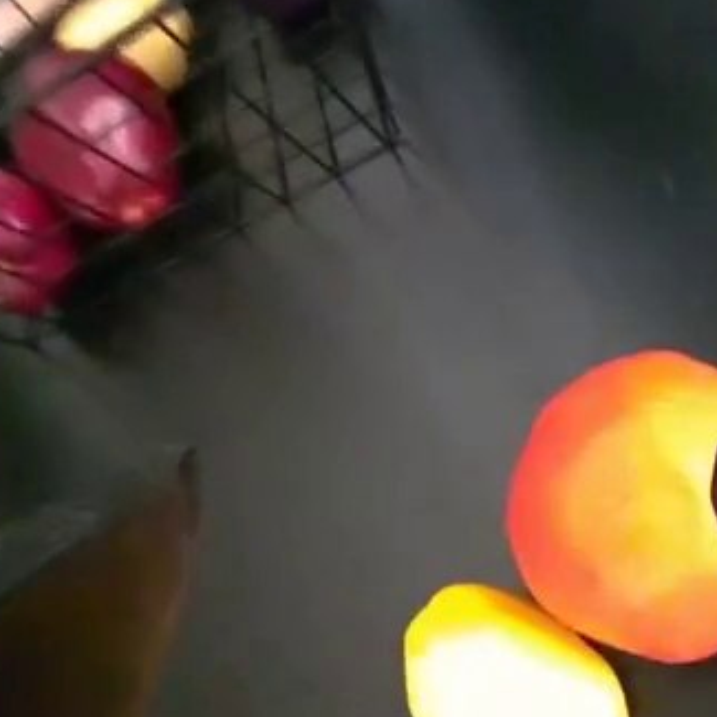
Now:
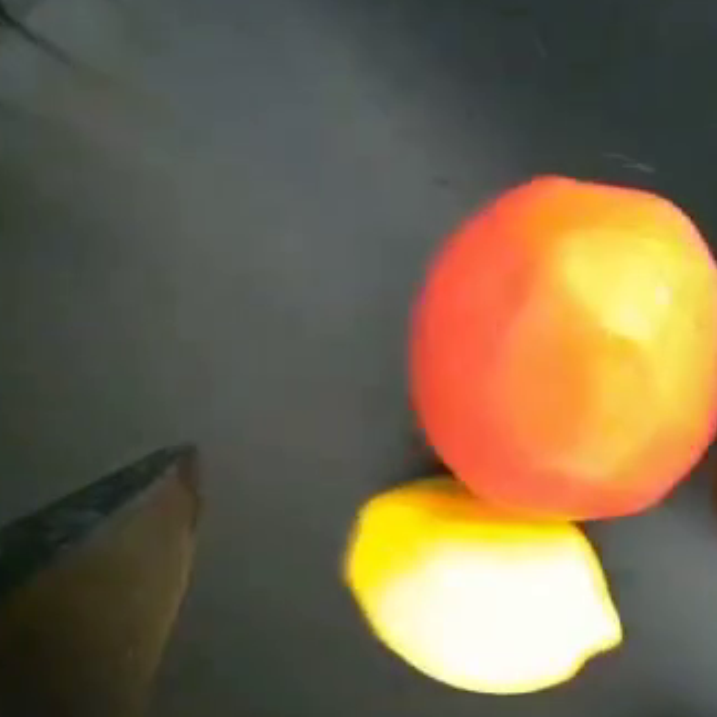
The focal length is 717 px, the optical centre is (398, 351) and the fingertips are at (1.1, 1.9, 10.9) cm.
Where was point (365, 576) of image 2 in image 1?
[413, 644]
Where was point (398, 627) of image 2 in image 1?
[423, 697]
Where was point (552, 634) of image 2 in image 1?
out of view
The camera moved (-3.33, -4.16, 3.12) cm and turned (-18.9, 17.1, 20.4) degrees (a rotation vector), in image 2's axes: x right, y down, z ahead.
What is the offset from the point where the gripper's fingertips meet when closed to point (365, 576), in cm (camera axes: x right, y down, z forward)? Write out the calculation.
Match in image 1: (413, 644)
Lens distortion: small
Without the rotation = (413, 644) rotated by (18.9, -17.1, -20.4) degrees = (260, 414)
Shift in y = 414 - 576 = -162 px
Pixels from centre = 414 - 351 = 63 px
Depth = (focal length * move down - pixels from centre * move ahead) / shift = (717 * (-4.16) - 63 * 3.12) / (-162) = (-2982.72 - 196.56) / (-162) = -3179.28 / (-162) = 19.6 cm
Right of the camera = (x - centre x) * depth / focal length = (365 - 398) * 19.6 / 717 = -0.9 cm
Down from the camera = (y - centre y) * depth / focal length = (576 - 351) * 19.6 / 717 = 6.2 cm
From the fingertips = (right, down, depth) - fingertips = (-0.9, 6.2, 19.6) - (1.1, 1.9, 10.9) = (-2.0, 4.3, 8.7) cm
Is that point where the fingertips would close? no
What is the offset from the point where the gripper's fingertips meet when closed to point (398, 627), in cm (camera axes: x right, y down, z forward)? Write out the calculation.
Match in image 1: (423, 697)
Lens distortion: small
Without the rotation = (423, 697) rotated by (18.9, -17.1, -20.4) degrees = (287, 452)
Shift in y = 452 - 627 = -175 px
Pixels from centre = 452 - 351 = 101 px
Depth = (focal length * move down - pixels from centre * move ahead) / shift = (717 * (-4.16) - 101 * 3.12) / (-175) = (-2982.72 - 315.12) / (-175) = -3297.84 / (-175) = 18.8 cm
Right of the camera = (x - centre x) * depth / focal length = (398 - 398) * 18.8 / 717 = 0.0 cm
Down from the camera = (y - centre y) * depth / focal length = (627 - 351) * 18.8 / 717 = 7.2 cm
From the fingertips = (right, down, depth) - fingertips = (0.0, 7.2, 18.8) - (1.1, 1.9, 10.9) = (-1.1, 5.3, 7.9) cm
Is that point where the fingertips would close? no
